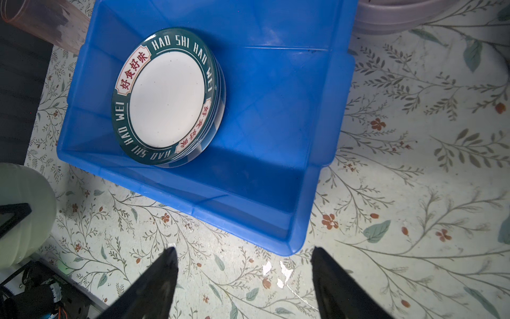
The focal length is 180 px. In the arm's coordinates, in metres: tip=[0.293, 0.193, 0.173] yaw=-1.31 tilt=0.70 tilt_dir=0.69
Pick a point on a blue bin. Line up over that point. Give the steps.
Blue bin: pixel (276, 91)
Where the gripper would land: (269, 228)
Error right in the image ≈ -0.001 m
Error up in the image ≈ 0.162 m
Image right, in the arm's axes = (cos(yaw), sin(yaw)) = (cos(-1.31), sin(-1.31)) = (0.258, -0.966)
Image up, in the arm's axes = (-sin(yaw), cos(yaw)) = (0.966, 0.258)
Move = error right × image right + error up × image up = -0.001 × (0.258, -0.966) + 0.162 × (0.966, 0.258) = (0.156, 0.043) m
New position = tip + move = (0.293, 0.193) + (0.156, 0.043) = (0.449, 0.236) m
Distance to move = √(0.156² + 0.043²) = 0.162 m
Lined up to begin with (within 0.02 m)? 0.162 ≥ 0.02, so no
